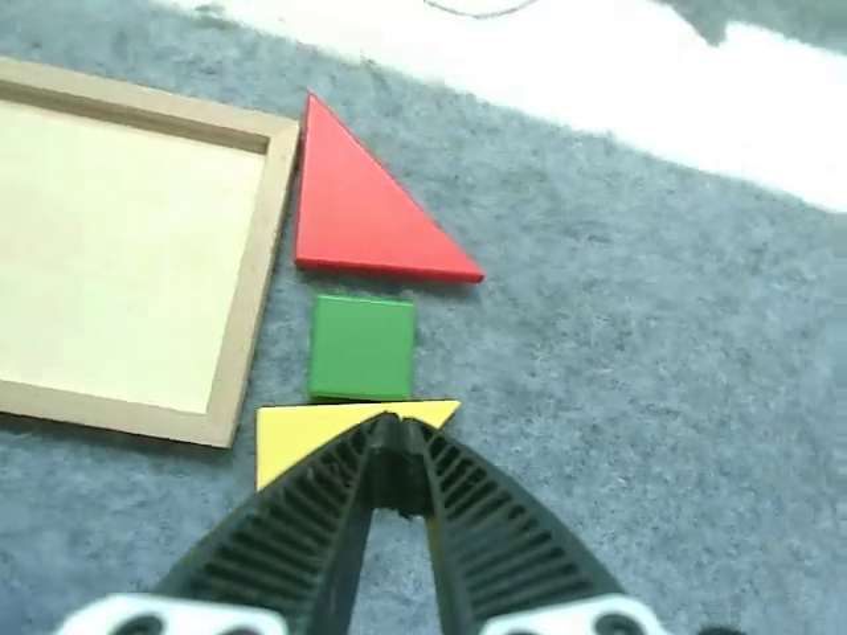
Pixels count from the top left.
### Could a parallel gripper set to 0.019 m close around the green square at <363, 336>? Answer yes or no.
no

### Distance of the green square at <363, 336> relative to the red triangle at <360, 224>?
0.042 m

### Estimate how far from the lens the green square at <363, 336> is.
0.208 m

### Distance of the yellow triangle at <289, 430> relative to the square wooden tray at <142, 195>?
0.101 m

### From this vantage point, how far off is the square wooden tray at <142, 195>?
0.214 m

